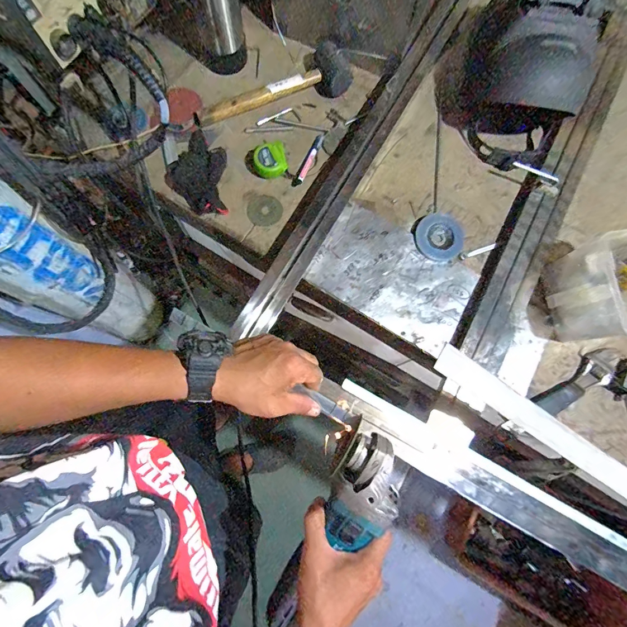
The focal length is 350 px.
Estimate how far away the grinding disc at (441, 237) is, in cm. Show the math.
Endpoints: (413, 237), (464, 237)
Physical size: about 10.1 cm
Size in pixels = 464 - 413 = 51 px
Depth = focal length * physical size / size in pixels = 350 * 10.1 / 51 = 69.3 cm
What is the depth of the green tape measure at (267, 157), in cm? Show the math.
Endpoints: (245, 160), (287, 160)
Physical size: about 8.3 cm
Size in pixels = 287 - 245 = 42 px
Depth = focal length * physical size / size in pixels = 350 * 8.3 / 42 = 69.2 cm
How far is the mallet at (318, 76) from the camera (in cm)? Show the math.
Endpoints: (202, 127), (340, 49)
Physical size: about 32.9 cm
Size in pixels = sqrt((340 - 202)^2 + (127 - 49)^2) = 159 px
Depth = focal length * physical size / size in pixels = 350 * 32.9 / 159 = 72.4 cm
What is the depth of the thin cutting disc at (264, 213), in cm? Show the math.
Endpoints: (246, 210), (283, 210)
Physical size: about 7.5 cm
Size in pixels = 283 - 246 = 37 px
Depth = focal length * physical size / size in pixels = 350 * 7.5 / 37 = 70.9 cm
